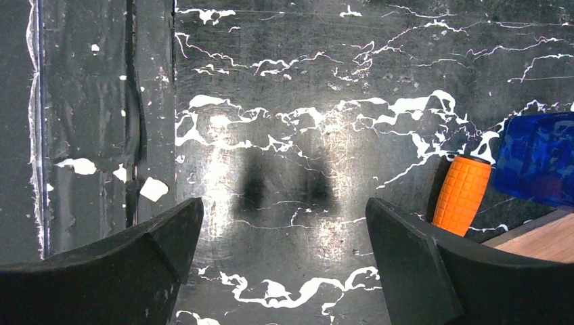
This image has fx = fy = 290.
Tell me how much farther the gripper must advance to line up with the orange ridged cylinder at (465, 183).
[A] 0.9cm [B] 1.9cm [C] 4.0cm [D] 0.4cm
C
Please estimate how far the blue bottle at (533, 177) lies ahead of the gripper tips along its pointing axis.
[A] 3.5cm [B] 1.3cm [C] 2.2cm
A
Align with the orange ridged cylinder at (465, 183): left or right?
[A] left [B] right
B
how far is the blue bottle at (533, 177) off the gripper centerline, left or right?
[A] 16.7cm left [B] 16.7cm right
B
